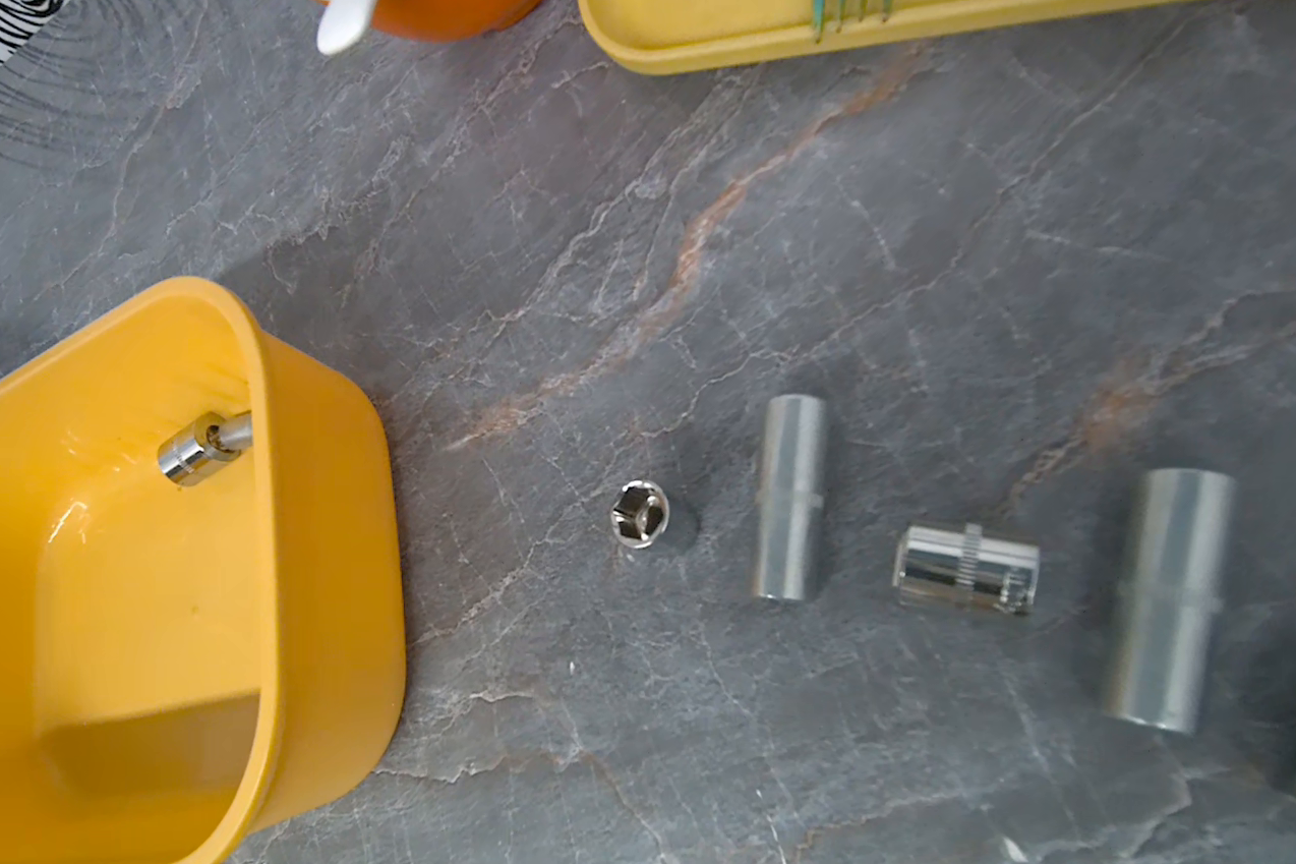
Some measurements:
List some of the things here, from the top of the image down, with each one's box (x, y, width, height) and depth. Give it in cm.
1. silver metal socket: [750, 394, 79, 207]; 16.8 cm
2. silver metal socket: [158, 412, 95, 74]; 27.2 cm
3. silver metal socket: [1102, 469, 134, 264]; 13.3 cm
4. silver metal socket: [610, 480, 88, 72]; 17.5 cm
5. silver metal socket: [892, 523, 148, 92]; 14.6 cm

